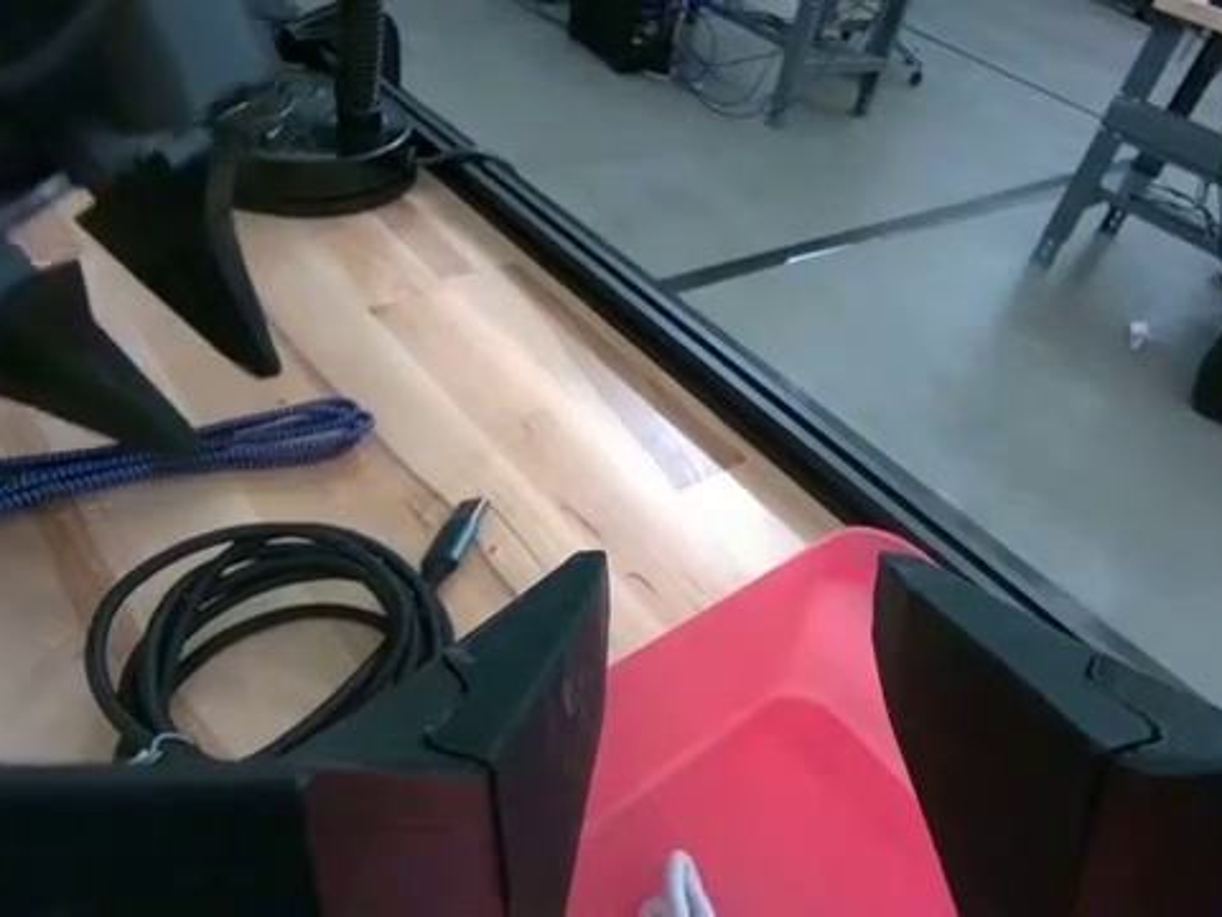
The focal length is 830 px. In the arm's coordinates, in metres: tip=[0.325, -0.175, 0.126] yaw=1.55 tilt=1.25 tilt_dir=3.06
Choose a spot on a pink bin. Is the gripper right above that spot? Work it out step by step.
Pink bin: at (752, 778)
Spot straight below the gripper: below the image
Offset right in the image ≈ 0.036 m
Offset up in the image ≈ 0.056 m
Image right, in the arm's axes = (cos(yaw), sin(yaw)) = (cos(1.55), sin(1.55)) = (0.021, 1.000)
Image up, in the arm's axes = (-sin(yaw), cos(yaw)) = (-1.000, 0.021)
Move = offset right × image right + offset up × image up = 0.036 × (0.021, 1.000) + 0.056 × (-1.000, 0.021) = (-0.055, 0.037) m
Goal = tip + move = (0.325, -0.175) + (-0.055, 0.037) = (0.270, -0.138) m
Length of the move = √((-0.055)² + 0.037²) = 0.066 m
Lined up (within 0.02 m)? 0.066 ≥ 0.02, so no
